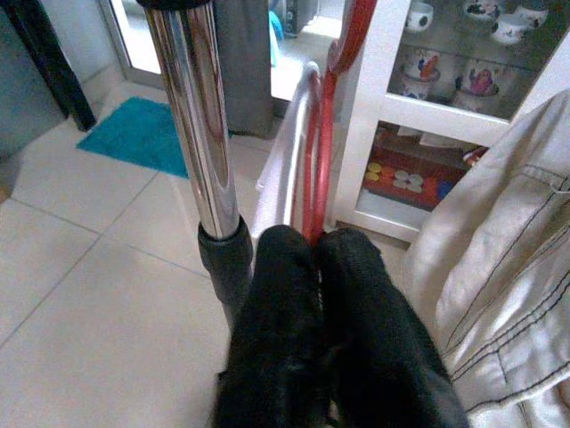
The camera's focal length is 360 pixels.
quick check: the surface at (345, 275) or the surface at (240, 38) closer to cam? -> It's the surface at (345, 275).
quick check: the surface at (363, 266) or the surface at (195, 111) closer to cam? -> It's the surface at (363, 266).
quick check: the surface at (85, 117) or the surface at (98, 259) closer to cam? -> It's the surface at (98, 259).
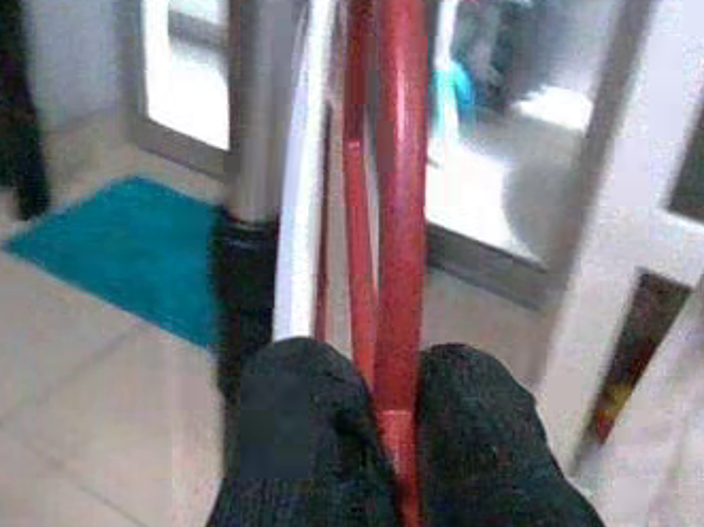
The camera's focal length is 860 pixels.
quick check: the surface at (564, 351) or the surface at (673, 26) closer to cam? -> It's the surface at (673, 26).
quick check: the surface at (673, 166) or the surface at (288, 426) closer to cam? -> It's the surface at (288, 426).
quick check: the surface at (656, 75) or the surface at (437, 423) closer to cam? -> It's the surface at (437, 423).
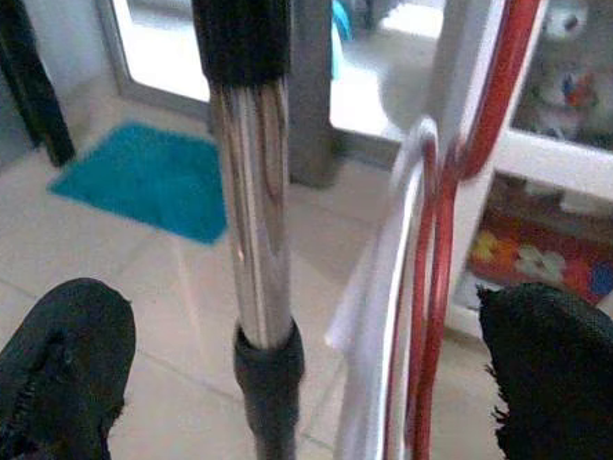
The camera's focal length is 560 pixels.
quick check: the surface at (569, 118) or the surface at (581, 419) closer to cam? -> It's the surface at (581, 419).
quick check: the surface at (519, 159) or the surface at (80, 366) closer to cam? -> It's the surface at (80, 366).
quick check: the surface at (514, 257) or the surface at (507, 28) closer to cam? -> It's the surface at (507, 28).
